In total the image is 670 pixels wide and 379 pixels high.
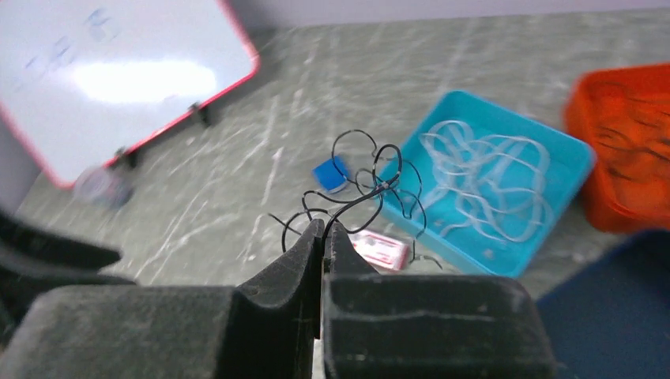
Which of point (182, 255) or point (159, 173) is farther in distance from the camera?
point (159, 173)

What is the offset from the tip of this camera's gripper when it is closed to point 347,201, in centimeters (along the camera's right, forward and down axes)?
(1.4, 32.3, 0.0)

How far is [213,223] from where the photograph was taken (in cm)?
51.2

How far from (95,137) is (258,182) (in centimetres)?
30.9

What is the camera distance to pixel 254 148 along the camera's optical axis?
1.824 ft

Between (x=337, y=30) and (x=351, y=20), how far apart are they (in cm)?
3.0

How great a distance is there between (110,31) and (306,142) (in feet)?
1.206

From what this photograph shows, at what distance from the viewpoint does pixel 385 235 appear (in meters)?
0.440

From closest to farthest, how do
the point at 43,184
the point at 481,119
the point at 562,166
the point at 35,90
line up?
the point at 562,166
the point at 481,119
the point at 35,90
the point at 43,184

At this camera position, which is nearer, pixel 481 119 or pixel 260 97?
pixel 481 119

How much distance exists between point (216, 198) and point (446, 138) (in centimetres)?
35.3

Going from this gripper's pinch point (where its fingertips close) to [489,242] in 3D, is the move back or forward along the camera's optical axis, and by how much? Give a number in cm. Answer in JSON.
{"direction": "forward", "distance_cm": 25.3}

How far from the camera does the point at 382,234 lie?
0.440 meters

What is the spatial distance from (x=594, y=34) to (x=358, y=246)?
46.2cm

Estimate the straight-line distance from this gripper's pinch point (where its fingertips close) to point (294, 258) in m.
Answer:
0.051

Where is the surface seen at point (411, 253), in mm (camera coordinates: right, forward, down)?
(86, 423, 80)

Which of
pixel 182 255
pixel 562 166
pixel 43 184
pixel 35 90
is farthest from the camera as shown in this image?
pixel 43 184

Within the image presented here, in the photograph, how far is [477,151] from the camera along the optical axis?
449mm

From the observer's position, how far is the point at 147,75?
563 mm

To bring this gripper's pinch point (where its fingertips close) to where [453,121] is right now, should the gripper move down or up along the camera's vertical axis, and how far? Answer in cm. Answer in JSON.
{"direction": "up", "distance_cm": 11.0}

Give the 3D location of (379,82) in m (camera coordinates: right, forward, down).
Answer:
(0.062, 0.551, -0.170)

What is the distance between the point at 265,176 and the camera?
526mm

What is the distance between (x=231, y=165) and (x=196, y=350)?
55.0cm

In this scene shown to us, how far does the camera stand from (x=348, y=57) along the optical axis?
1.945 feet

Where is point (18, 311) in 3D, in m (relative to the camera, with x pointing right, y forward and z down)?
(-0.223, 0.235, 0.085)

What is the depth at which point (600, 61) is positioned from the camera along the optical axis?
47.2cm
